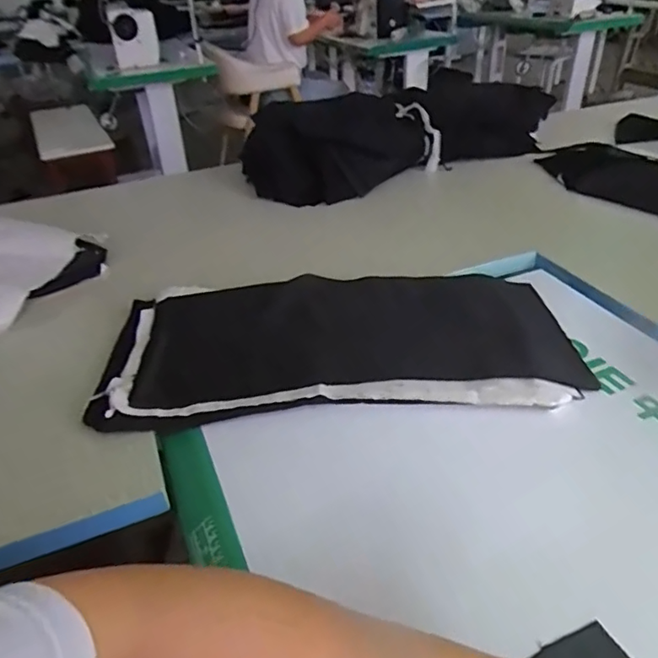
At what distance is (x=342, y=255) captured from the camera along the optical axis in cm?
91.2

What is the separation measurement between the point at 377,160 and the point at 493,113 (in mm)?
296

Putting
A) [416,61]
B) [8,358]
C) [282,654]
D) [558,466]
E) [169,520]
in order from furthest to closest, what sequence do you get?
[416,61] > [8,358] > [169,520] > [558,466] > [282,654]

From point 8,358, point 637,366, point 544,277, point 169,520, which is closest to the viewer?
point 169,520

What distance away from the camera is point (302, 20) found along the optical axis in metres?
2.320

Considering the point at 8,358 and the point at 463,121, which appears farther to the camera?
the point at 463,121

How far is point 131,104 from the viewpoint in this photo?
2562mm

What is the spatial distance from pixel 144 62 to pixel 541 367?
2.289m

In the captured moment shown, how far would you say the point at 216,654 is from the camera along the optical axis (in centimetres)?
28.1

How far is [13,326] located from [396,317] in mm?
480

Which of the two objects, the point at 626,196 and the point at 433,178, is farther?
the point at 433,178

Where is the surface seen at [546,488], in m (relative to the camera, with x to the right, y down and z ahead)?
(0.177, 0.131, 0.444)

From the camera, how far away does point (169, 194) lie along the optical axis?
125.5 centimetres

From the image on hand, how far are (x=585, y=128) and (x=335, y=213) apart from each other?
0.821 meters

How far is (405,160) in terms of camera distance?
104.2cm

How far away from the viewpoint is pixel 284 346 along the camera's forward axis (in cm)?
58.0

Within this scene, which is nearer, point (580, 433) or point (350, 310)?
point (580, 433)

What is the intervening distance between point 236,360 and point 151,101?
2286 mm

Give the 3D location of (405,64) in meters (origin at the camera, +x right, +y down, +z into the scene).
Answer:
(0.363, -1.259, 2.587)

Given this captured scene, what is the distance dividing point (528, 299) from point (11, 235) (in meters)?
0.760

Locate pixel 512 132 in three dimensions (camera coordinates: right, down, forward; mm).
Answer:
(394, -421, 1167)

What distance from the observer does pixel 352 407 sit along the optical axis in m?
0.539

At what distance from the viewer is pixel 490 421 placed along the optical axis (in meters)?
0.501
